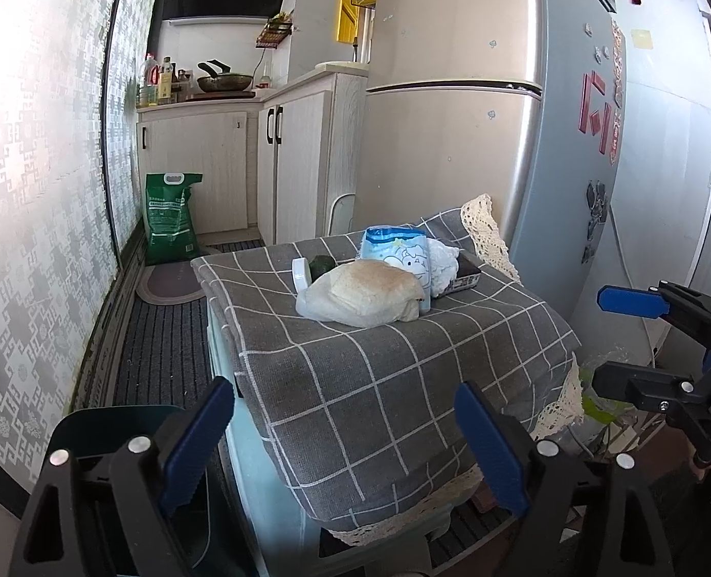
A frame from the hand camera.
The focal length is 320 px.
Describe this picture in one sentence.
Robot gripper fingers are in front of a small table draped in a grey checked cloth with a few items on it, in a kitchen with a fridge, pale cabinets and a pan on the counter.
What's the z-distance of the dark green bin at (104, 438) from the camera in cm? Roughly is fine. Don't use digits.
twenty-nine centimetres
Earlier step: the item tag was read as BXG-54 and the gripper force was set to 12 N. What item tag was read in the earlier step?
The item tag was read as BXG-54.
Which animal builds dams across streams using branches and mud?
The beaver
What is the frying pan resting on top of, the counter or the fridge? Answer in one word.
Counter
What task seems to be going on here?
A robot seems to be getting ready to pick up or clear items from the cloth-covered table.
